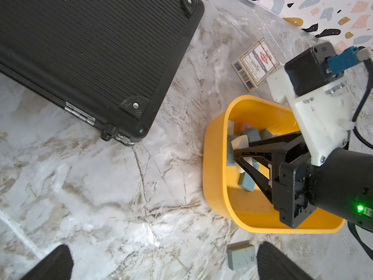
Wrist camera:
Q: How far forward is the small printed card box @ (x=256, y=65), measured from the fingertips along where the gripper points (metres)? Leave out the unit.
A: 0.302
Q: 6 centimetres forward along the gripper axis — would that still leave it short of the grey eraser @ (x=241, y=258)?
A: yep
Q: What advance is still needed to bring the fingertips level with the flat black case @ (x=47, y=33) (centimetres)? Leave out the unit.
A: 14.1
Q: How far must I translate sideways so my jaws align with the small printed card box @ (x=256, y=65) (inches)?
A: 6.4 right
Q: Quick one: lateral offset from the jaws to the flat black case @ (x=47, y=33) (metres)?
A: 0.109 left
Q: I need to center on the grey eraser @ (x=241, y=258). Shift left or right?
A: right
